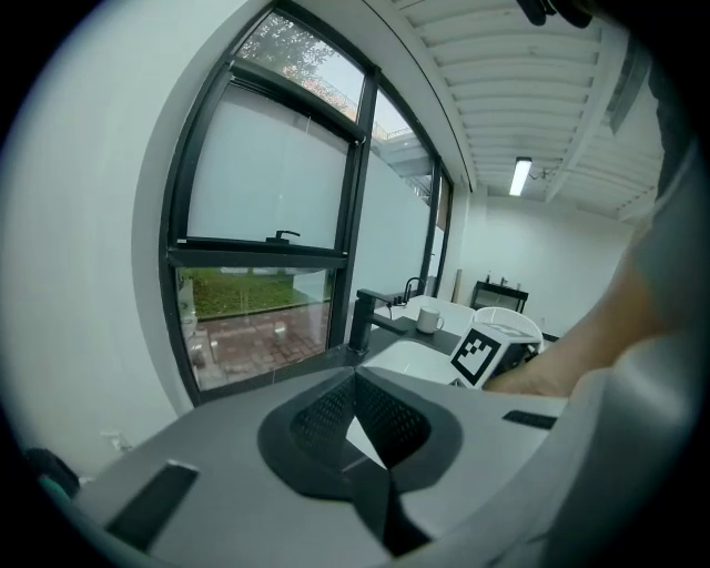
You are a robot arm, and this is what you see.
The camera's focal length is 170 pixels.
Input: Please compare the point at 452,219 and the point at 372,213 and say which is nearer to the camera.
Output: point at 372,213
Input: Camera-wise, the point at 292,337 or the point at 381,287, which is closer?
Output: point at 292,337
Input: Is the point at 308,323 more remote from the camera than the point at 372,244? (yes/no)
Output: No.
Input: The point at 372,213 is how far from the point at 282,219 in feet?
Output: 2.9
Input: What is the true 3D distance from the point at 372,244 to the point at 452,219 in feet?
Output: 10.8
Input: Measure the point at 292,337 to the point at 308,323, straight line. Report lengths in feet.
Output: 0.5
Input: Tell me the distance from the camera to the point at 282,219. Report lengths in feet.
Output: 2.8
